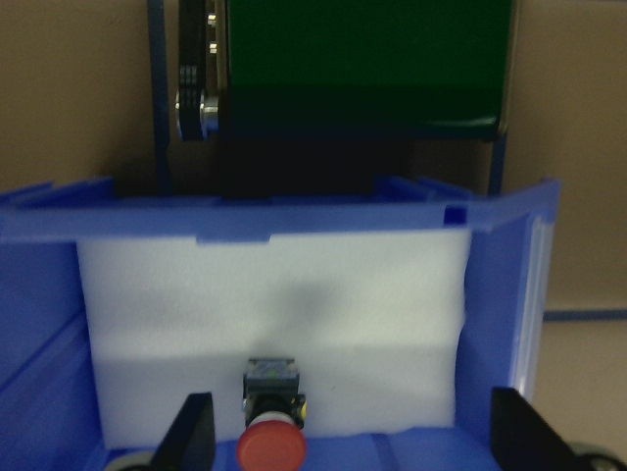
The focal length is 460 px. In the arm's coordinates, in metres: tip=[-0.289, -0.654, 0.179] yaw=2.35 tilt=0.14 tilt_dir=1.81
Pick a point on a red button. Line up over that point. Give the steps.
Red button: pixel (272, 445)
Where the gripper would land: (306, 279)
Gap right in the image ≈ -0.028 m
Gap up in the image ≈ -0.077 m
Image right, in the arm's axes = (cos(yaw), sin(yaw)) = (cos(2.35), sin(2.35)) = (-0.703, 0.711)
Image up, in the arm's axes = (-sin(yaw), cos(yaw)) = (-0.711, -0.703)
Move = gap right × image right + gap up × image up = -0.028 × (-0.703, 0.711) + (-0.077) × (-0.711, -0.703) = (0.074, 0.034) m
New position = tip + move = (-0.289, -0.654) + (0.074, 0.034) = (-0.215, -0.620) m
Length of the move = √(0.074² + 0.034²) = 0.081 m
Lined up before the move (within 0.02 m)? 0.081 ≥ 0.02, so no
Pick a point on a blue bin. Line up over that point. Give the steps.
Blue bin: pixel (49, 409)
Where the gripper would land: (306, 279)
Gap right in the image ≈ -0.152 m
Gap up in the image ≈ -0.053 m
Image right, in the arm's axes = (cos(yaw), sin(yaw)) = (cos(2.35), sin(2.35)) = (-0.703, 0.711)
Image up, in the arm's axes = (-sin(yaw), cos(yaw)) = (-0.711, -0.703)
Move = gap right × image right + gap up × image up = -0.152 × (-0.703, 0.711) + (-0.053) × (-0.711, -0.703) = (0.145, -0.071) m
New position = tip + move = (-0.289, -0.654) + (0.145, -0.071) = (-0.144, -0.725) m
Length of the move = √(0.145² + (-0.071)²) = 0.161 m
Lined up before the move (within 0.02 m)? 0.161 ≥ 0.02, so no
